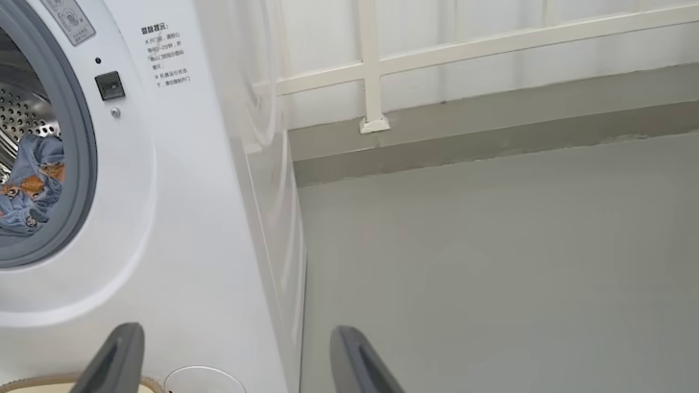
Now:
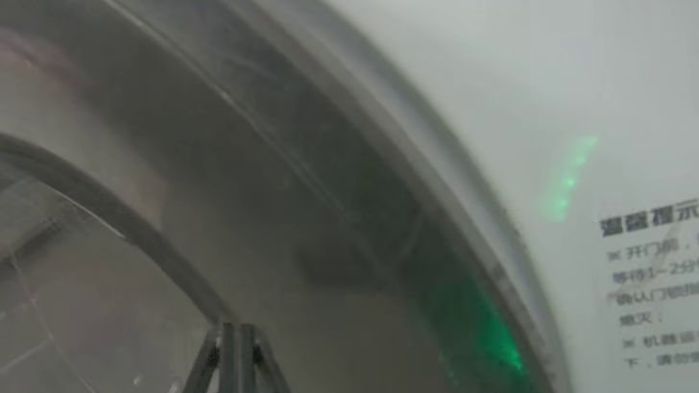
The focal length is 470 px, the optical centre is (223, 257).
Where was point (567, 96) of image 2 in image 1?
out of view
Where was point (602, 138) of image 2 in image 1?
[140, 5]
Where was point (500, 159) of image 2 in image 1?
[117, 10]
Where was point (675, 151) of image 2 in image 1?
[156, 11]
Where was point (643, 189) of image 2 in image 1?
[151, 22]
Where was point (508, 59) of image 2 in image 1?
out of view
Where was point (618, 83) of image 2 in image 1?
out of view
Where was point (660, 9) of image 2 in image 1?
out of view
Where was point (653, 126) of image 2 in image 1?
[150, 3]
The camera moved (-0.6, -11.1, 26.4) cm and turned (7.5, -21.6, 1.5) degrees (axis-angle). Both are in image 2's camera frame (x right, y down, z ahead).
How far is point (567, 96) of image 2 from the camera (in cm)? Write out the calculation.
In image 1: out of view, so can't triangulate
Depth ~ 8.9 cm
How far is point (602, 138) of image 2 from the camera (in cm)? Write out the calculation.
In image 1: (140, 5)
Lens distortion: too large to triangulate
Depth ~ 8.9 cm
